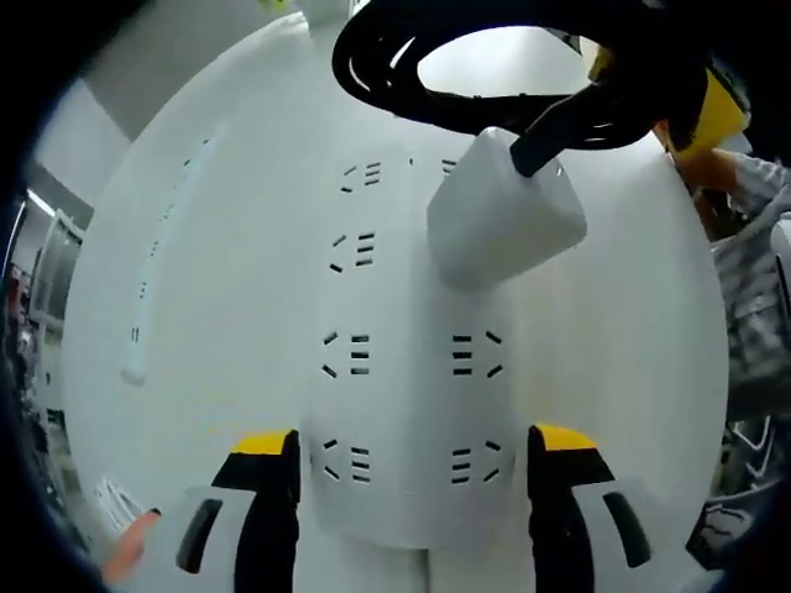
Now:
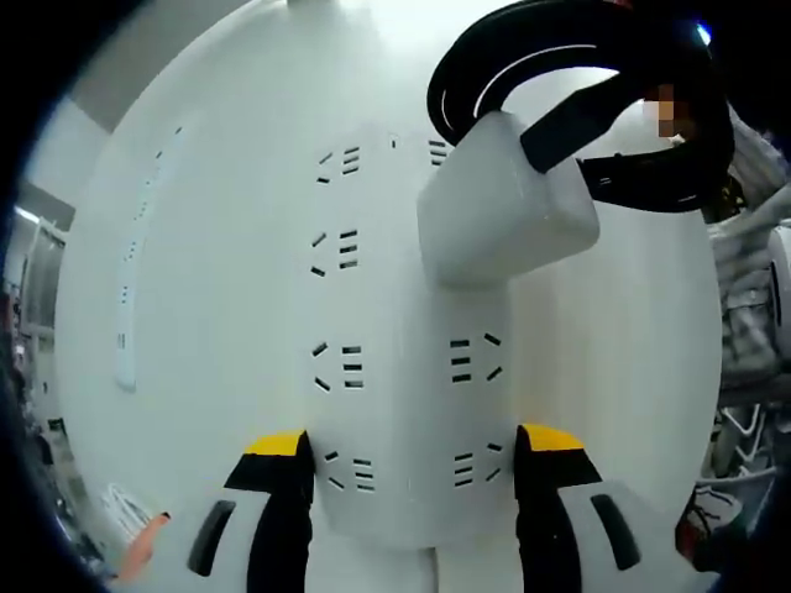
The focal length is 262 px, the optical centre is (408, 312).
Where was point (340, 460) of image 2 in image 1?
[338, 448]
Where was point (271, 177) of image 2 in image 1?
[295, 187]
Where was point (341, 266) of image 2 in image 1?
[358, 264]
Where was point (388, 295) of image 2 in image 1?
[397, 290]
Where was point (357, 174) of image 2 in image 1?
[378, 185]
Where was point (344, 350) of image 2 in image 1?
[353, 339]
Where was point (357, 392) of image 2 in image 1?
[362, 378]
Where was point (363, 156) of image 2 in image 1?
[384, 170]
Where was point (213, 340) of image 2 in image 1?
[227, 332]
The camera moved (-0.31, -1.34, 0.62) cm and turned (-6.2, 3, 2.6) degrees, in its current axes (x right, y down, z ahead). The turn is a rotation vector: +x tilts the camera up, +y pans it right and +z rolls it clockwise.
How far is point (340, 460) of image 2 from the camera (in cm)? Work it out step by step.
Same point in image 1: (338, 448)
Lens distortion: too large to triangulate
Estimated depth ≈ 9.1 cm
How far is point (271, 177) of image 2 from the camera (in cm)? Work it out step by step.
Same point in image 1: (295, 187)
Lens distortion: too large to triangulate
Estimated depth ≈ 13.8 cm
